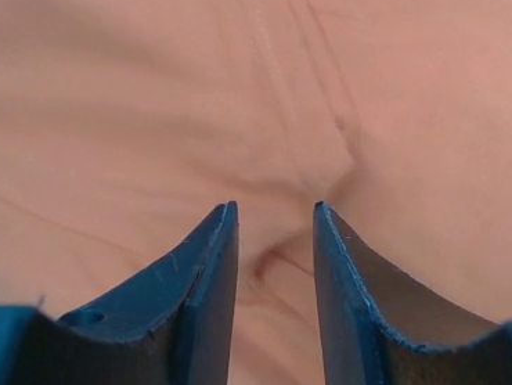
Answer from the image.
The forward offset of the orange cloth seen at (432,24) from the gripper's fingertips along the approach axis is 9 centimeters.
Lining my fingers up with the orange cloth takes a sideways move of 6 centimeters to the right.
